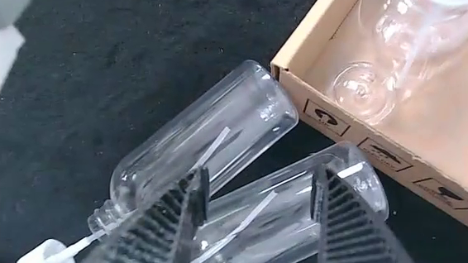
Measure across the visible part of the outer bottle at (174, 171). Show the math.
Real size ≈ 12.0 cm
Endpoints: (105, 227), (280, 86)
Apparent size = √((280 − 105)² + (227 − 86)²) = 225 px
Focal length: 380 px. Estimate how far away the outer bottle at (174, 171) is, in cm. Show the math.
Distance from the camera = focal length × real size ÷ apparent size = 380 × 12.0 ÷ 225 = 20.3 cm
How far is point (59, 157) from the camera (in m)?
0.22
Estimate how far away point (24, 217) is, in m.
0.22
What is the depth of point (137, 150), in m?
0.21
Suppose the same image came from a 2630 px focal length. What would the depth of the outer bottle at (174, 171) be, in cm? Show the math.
Distance from the camera = focal length × real size ÷ apparent size = 2630 × 12.0 ÷ 225 = 140.3 cm
